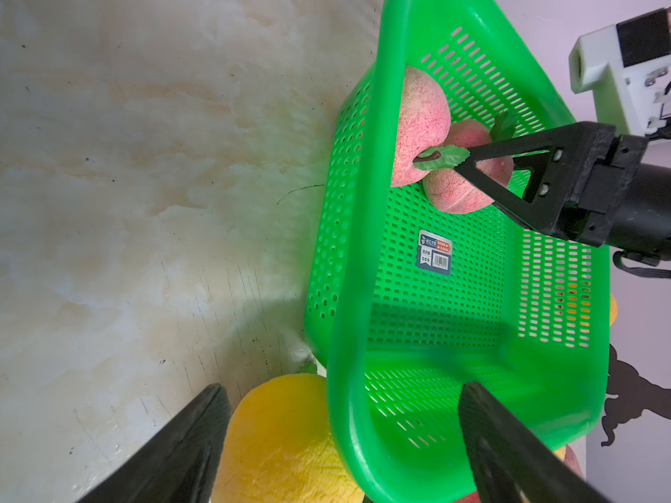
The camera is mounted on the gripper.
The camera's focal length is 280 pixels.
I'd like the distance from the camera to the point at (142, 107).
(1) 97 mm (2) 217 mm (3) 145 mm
(3)
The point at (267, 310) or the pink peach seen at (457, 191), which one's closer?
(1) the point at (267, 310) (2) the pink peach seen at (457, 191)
(1)
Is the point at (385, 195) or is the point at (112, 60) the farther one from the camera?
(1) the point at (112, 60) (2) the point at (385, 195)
(1)
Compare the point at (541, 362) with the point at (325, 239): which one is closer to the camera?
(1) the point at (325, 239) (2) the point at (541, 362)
(1)
